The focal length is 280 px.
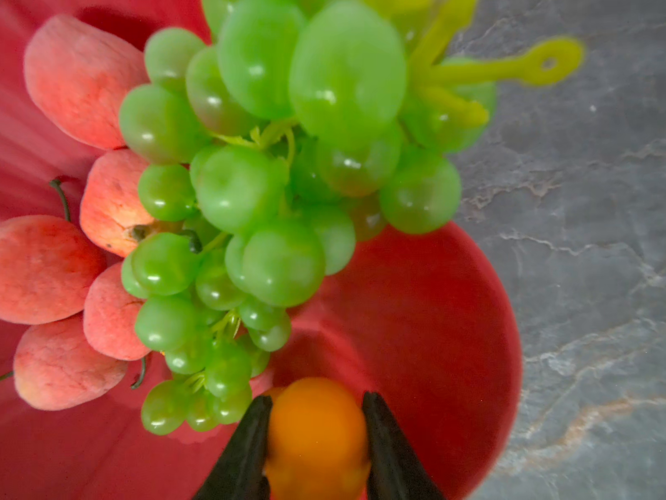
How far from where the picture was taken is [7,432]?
126 mm

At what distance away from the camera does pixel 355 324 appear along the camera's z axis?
121mm

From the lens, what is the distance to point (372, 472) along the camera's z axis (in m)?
0.078

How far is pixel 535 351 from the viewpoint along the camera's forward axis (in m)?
0.127

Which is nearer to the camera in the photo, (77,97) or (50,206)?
(77,97)

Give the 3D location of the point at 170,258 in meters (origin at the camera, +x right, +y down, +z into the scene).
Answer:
(-0.050, 0.003, 0.082)

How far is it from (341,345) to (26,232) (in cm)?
12.9

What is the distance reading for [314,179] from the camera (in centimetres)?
6.7

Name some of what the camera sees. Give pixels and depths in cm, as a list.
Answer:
- tangerine (316, 436): 7.4 cm

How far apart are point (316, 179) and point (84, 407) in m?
0.177

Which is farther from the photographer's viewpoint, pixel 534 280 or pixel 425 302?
pixel 534 280

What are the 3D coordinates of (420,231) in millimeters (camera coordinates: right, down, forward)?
(21, -4, 70)

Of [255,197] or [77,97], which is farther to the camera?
[77,97]

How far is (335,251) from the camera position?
0.230 ft

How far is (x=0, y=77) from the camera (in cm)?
10.4

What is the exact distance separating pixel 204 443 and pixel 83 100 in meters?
0.150

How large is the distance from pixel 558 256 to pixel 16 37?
9.05 inches

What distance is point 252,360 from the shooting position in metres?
0.118
